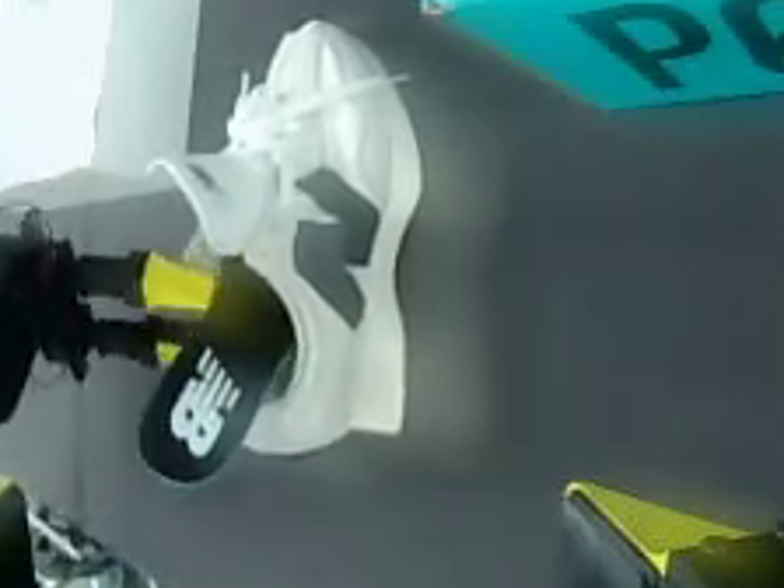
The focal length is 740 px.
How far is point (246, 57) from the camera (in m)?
0.63
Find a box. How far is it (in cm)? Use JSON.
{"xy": [92, 36], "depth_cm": 64.9}
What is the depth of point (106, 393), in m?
0.76
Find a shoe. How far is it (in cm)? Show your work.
Location: (309, 194)
Edges: (264, 78), (376, 432)
Size in the image = sqrt((376 - 264)**2 + (432 - 78)**2) = 371 px
True size ~ 24.2 cm
Distance = focal length * true size / size in the image = 740 * 24.2 / 371 = 48.3 cm
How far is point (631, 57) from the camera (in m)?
0.30
